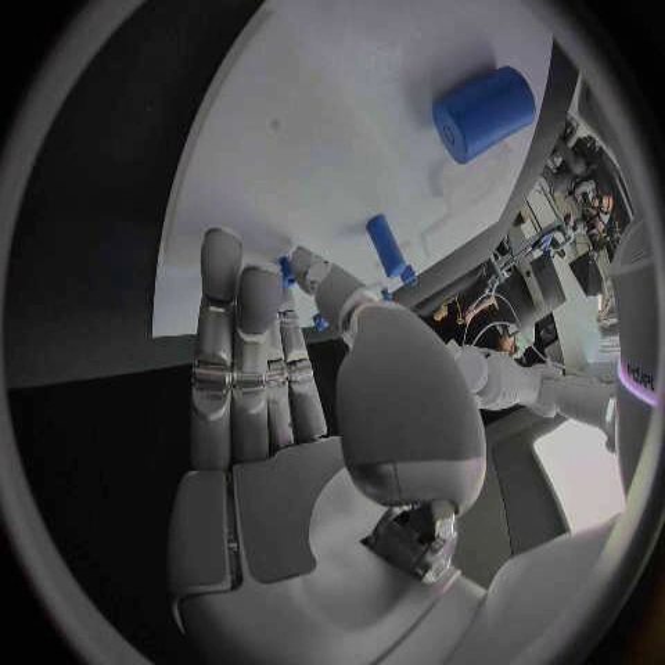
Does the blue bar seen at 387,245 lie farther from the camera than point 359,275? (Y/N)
N

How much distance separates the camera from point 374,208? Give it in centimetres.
13.4 centimetres

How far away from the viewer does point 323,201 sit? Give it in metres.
0.108 metres

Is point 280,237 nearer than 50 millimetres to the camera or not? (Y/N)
N

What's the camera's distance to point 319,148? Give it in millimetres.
76 millimetres

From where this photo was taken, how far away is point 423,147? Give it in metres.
0.093 metres

